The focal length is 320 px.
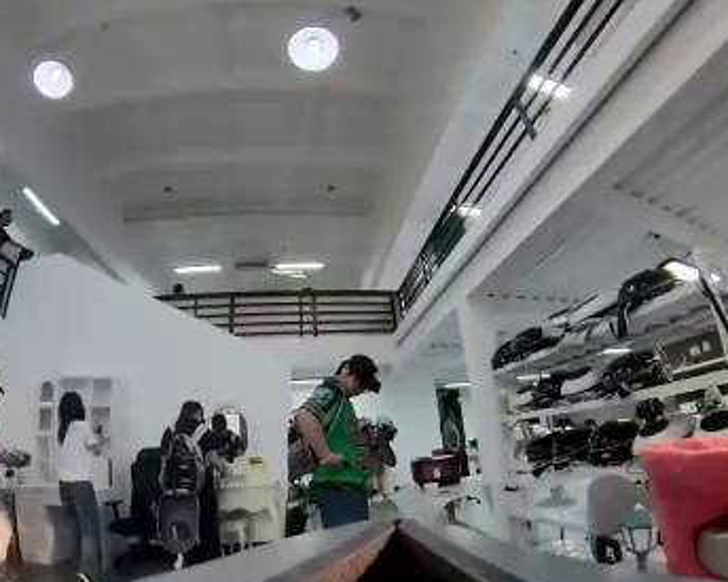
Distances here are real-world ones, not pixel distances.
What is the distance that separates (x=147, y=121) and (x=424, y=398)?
6.64m

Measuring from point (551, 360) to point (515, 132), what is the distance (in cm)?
203.0

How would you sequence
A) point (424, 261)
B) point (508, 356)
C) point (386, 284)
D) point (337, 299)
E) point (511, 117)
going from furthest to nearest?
1. point (386, 284)
2. point (337, 299)
3. point (424, 261)
4. point (511, 117)
5. point (508, 356)

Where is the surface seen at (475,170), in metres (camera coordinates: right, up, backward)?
(1.119, 1.285, -3.217)

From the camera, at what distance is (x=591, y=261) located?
113.29 inches

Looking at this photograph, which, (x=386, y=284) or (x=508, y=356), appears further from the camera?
(x=386, y=284)

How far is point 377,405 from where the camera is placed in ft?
17.48

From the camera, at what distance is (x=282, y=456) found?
2899 millimetres

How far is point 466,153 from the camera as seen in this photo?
4439 millimetres

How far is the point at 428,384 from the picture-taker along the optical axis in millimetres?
5720

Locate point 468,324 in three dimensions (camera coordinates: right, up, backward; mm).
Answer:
(985, -298, -2901)

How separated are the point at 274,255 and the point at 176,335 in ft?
15.47

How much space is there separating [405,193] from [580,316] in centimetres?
407.4

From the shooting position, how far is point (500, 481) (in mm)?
2162

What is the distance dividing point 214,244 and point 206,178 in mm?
1818

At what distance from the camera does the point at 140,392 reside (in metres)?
2.87

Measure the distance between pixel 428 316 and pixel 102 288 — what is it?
3.83 meters

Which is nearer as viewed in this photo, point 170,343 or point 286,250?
point 170,343

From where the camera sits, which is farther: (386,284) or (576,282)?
(386,284)

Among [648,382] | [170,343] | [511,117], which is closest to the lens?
[648,382]

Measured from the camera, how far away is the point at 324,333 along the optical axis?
5.09 m

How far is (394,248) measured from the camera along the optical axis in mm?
6238

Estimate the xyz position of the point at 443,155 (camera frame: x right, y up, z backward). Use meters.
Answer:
(1.088, 1.959, -4.465)
